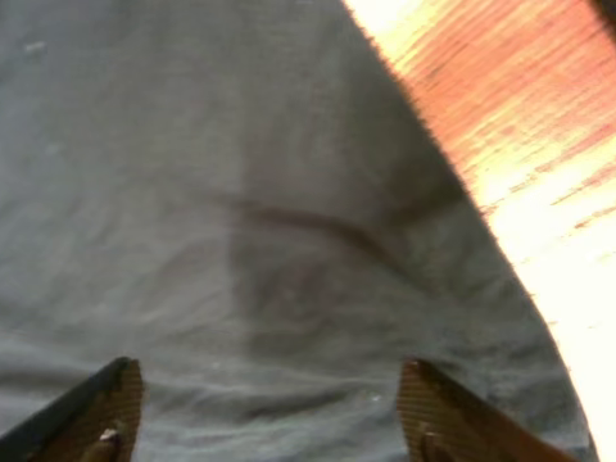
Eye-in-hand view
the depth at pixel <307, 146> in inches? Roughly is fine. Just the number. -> 5
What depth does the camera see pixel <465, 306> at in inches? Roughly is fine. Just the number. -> 5
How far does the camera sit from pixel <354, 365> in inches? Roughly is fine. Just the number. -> 6
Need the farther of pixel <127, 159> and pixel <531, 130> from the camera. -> pixel <127, 159>
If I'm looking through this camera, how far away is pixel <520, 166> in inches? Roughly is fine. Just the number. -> 5
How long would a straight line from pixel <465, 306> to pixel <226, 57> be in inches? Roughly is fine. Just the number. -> 4
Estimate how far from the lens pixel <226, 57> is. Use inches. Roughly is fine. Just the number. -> 4
